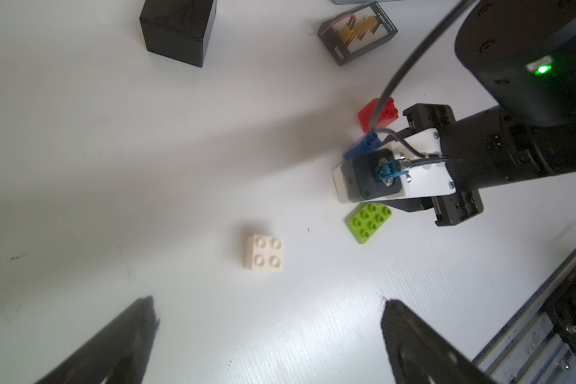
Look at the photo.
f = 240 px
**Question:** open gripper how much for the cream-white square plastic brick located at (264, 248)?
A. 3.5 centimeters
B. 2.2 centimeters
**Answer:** A

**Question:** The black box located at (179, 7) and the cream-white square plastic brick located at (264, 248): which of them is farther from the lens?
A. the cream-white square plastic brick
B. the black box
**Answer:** B

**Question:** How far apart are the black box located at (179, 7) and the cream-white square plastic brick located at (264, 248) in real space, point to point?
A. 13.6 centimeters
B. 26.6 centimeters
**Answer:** B

